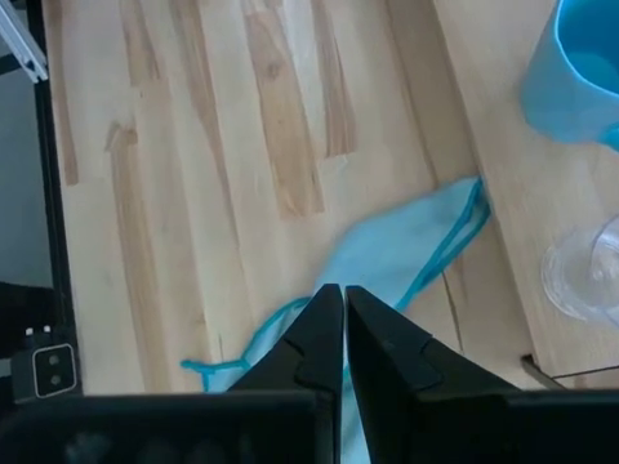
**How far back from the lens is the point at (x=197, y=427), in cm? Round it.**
It's 4 centimetres away.

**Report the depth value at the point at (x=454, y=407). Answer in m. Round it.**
0.05 metres, roughly.

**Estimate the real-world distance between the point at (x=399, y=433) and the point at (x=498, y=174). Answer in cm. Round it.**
29 centimetres or so.

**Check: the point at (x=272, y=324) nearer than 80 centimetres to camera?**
Yes

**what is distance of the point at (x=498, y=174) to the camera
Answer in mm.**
I'd say 316 millimetres.

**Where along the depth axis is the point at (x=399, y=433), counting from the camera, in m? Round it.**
The depth is 0.07 metres.

